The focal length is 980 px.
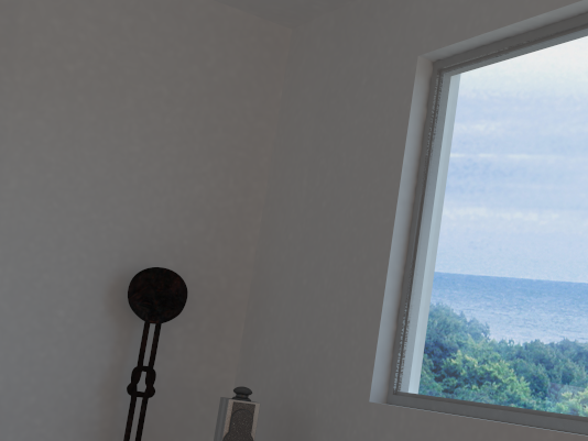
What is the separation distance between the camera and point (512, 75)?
4564 millimetres

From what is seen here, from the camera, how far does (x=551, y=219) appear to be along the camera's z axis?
4120 mm

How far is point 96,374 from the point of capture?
18.6 feet

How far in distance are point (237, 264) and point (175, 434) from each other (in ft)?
3.59

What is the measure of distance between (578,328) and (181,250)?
2.82 meters

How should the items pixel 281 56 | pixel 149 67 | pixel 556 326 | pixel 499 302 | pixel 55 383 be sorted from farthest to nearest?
pixel 281 56 > pixel 149 67 > pixel 55 383 > pixel 499 302 > pixel 556 326

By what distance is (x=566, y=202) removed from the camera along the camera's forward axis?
4.06 metres

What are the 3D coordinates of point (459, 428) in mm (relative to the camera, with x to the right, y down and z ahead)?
(714, 900, 4153)

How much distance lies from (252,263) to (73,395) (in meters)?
1.34

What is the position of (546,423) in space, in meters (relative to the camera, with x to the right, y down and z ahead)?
(1.02, 0.82, 3.85)

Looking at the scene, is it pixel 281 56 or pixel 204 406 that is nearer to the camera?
pixel 204 406

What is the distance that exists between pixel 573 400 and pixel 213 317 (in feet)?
9.12

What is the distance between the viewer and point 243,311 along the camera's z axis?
6157 millimetres

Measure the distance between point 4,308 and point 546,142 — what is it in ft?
10.00

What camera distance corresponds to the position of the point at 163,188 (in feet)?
19.5

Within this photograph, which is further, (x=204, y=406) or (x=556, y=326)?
(x=204, y=406)

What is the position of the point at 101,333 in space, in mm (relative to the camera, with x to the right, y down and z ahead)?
(-1089, 649, 5713)

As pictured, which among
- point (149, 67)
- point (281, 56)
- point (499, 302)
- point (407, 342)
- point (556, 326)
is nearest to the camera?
point (556, 326)

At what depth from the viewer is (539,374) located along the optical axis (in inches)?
157

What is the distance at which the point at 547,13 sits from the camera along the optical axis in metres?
4.26

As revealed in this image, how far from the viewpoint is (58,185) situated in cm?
566

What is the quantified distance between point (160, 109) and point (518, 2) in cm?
241

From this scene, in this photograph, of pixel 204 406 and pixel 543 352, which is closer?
pixel 543 352
